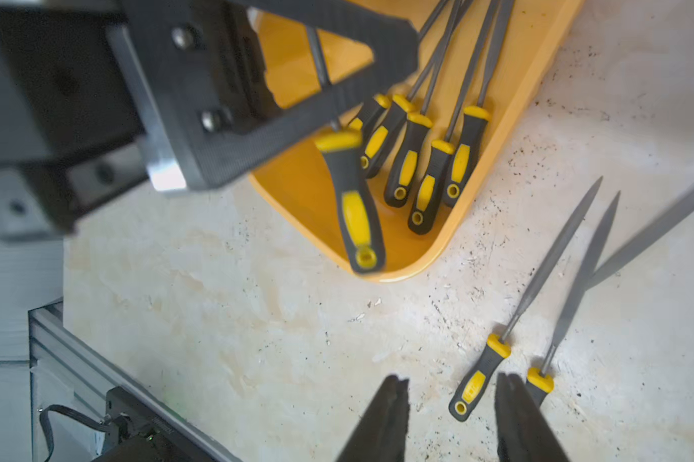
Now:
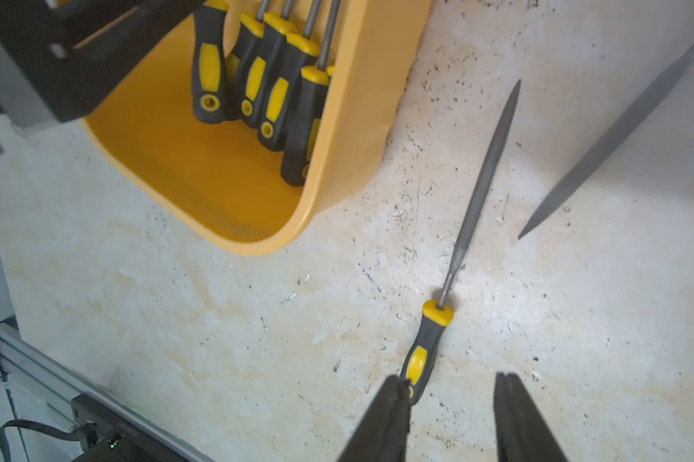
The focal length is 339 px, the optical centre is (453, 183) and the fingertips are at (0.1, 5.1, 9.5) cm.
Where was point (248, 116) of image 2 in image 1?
[360, 166]
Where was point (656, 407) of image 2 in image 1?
[679, 446]
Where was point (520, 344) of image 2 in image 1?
[566, 380]
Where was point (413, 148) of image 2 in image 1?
[493, 208]
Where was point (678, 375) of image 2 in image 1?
out of view
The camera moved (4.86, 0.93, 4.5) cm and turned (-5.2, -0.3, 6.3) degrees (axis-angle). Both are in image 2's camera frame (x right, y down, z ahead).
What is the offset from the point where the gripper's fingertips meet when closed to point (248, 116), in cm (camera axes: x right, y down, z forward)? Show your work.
Match in image 1: (360, 166)
Lens distortion: small
Without the rotation = (360, 166) rotated by (5.2, 0.3, -6.3) degrees = (358, 145)
Disparity in x = 358 - 248 = 110 px
Pixels from centre = 358 - 453 = -95 px
Depth = (focal length * move right - pixels from centre * move ahead) / disparity = (339 * 4.86 - (-95) * 4.5) / 110 = (1647.54 - (-427.5)) / 110 = 2075.04 / 110 = 18.9 cm
Right of the camera ≈ -11.5 cm
Down from the camera ≈ -3.5 cm
Offset = (right, down, depth) - fingertips = (-11.5, -3.5, 18.9) - (0.1, 5.1, 9.5) = (-11.6, -8.6, 9.4) cm
Between the fingers? no
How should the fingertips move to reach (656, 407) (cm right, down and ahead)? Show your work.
Match in image 1: (679, 446)
Lens distortion: small
Without the rotation = (679, 446) rotated by (5.2, 0.3, -6.3) degrees = (692, 376)
Disparity in x = 692 - 656 = 36 px
Pixels from centre = 692 - 453 = 239 px
Depth = (focal length * move right - pixels from centre * move ahead) / disparity = (339 * 4.86 - 239 * 4.5) / 36 = (1647.54 - 1075.5) / 36 = 572.04 / 36 = 15.9 cm
Right of the camera ≈ 9.6 cm
Down from the camera ≈ 9.9 cm
Offset = (right, down, depth) - fingertips = (9.6, 9.9, 15.9) - (0.1, 5.1, 9.5) = (9.5, 4.8, 6.4) cm
Between the fingers? no
